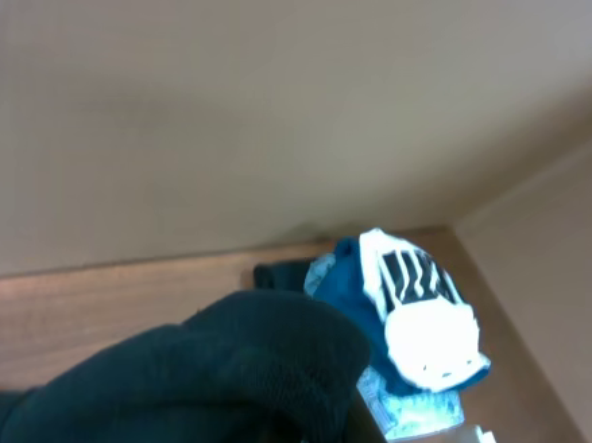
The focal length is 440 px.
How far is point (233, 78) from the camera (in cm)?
35.4
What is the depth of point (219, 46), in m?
0.32
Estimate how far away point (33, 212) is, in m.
0.40
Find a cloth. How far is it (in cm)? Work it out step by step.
Position in the image: (387, 287)
Endpoints: (345, 240), (462, 388)
Size in pixels = sqrt((462 - 345)^2 + (388 - 240)^2) = 189 px
True size: about 26.0 cm
Distance from the camera = focal length * true size / size in pixels = 440 * 26.0 / 189 = 60.5 cm
